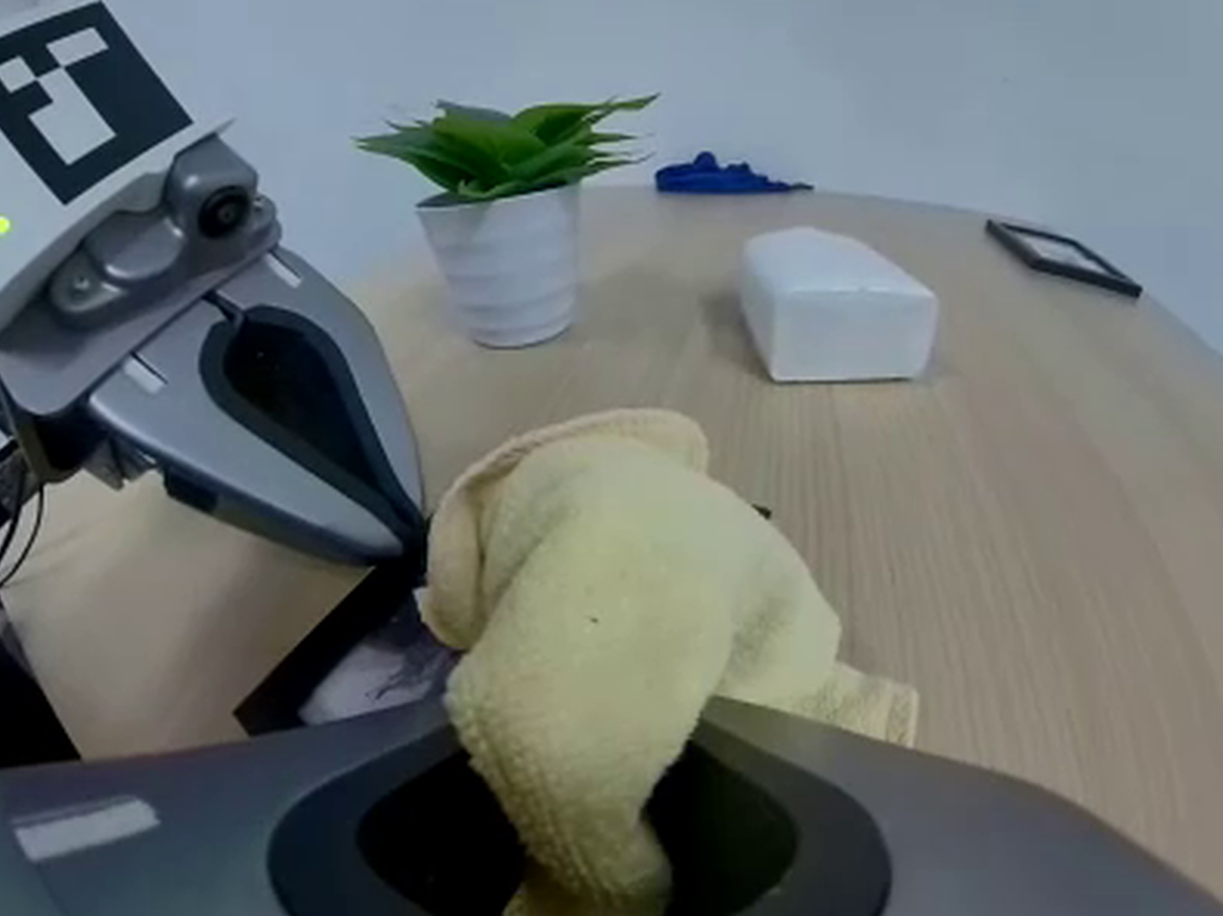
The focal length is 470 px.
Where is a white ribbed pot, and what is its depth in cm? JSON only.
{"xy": [509, 255], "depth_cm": 26.1}
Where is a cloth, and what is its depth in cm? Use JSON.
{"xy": [605, 586], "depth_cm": 7.7}
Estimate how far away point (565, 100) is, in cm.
76.7
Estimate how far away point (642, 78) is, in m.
0.712
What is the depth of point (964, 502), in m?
0.167
